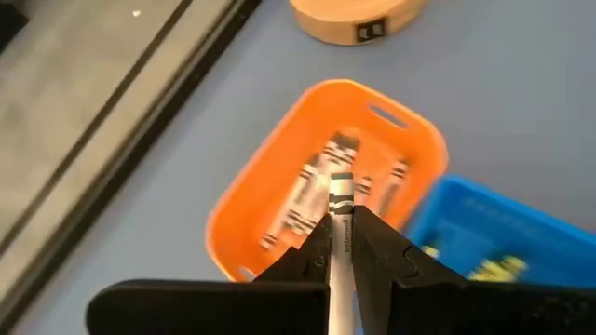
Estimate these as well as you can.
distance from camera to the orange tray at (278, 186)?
0.251 m
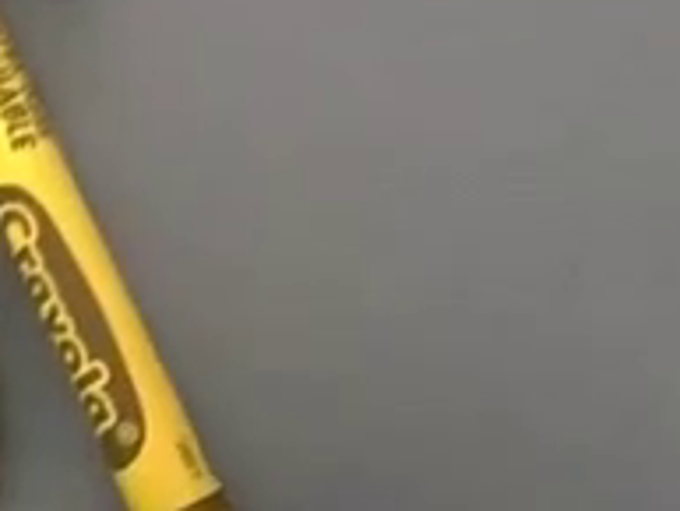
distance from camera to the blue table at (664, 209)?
0.118 m
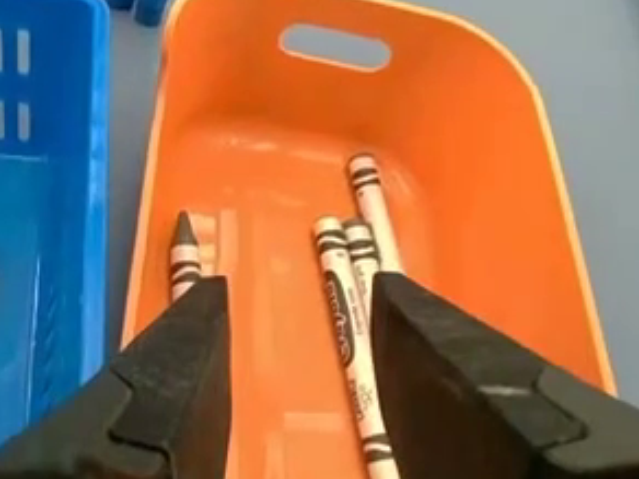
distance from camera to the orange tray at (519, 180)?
0.198 m
